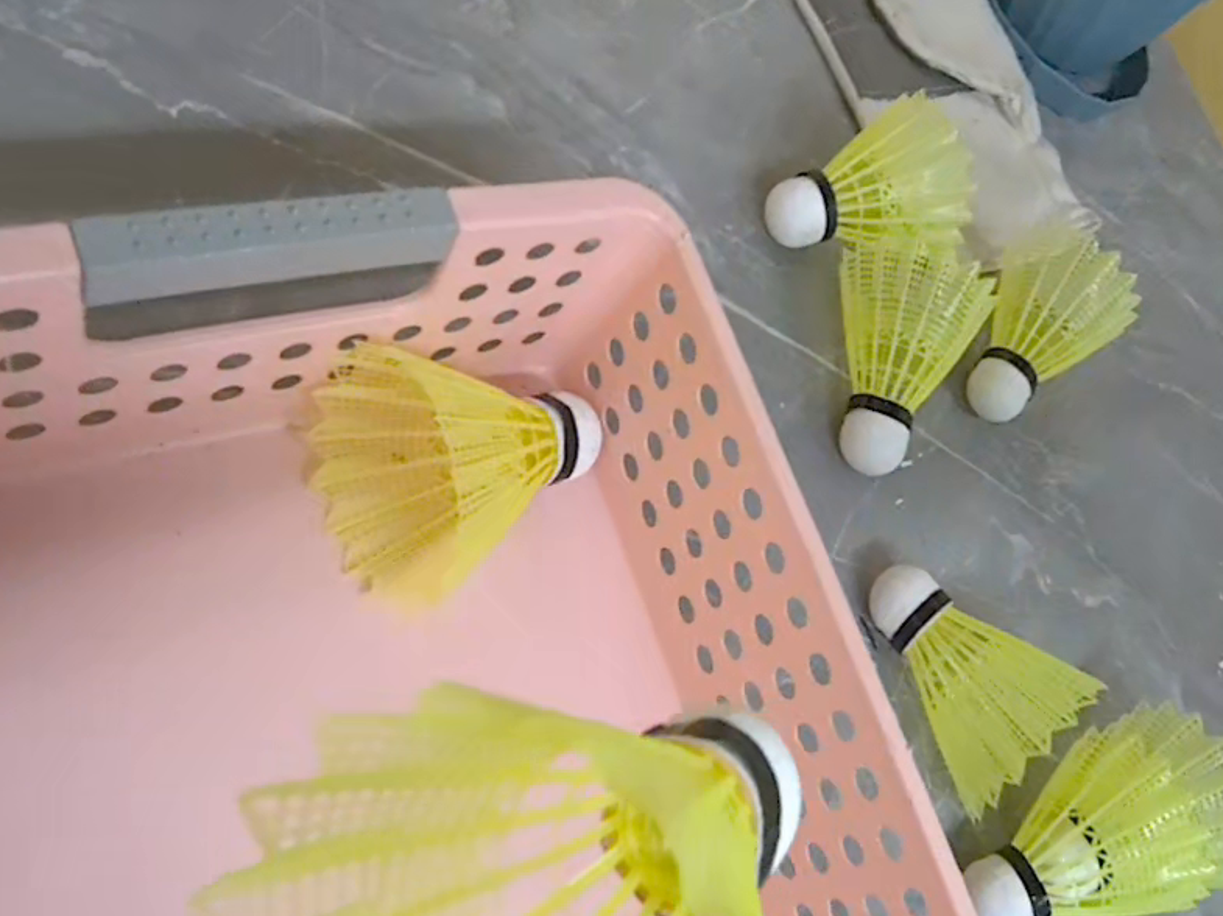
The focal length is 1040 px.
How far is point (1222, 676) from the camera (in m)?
0.473
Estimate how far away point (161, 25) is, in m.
0.319
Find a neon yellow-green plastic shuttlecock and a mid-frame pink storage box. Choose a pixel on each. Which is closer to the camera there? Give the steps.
Neon yellow-green plastic shuttlecock: pixel (443, 454), depth ~ 27.2 cm
Mid-frame pink storage box: pixel (17, 609), depth ~ 24.4 cm
Depths: 24.4 < 27.2
Closer to the camera: mid-frame pink storage box
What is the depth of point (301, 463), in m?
0.290
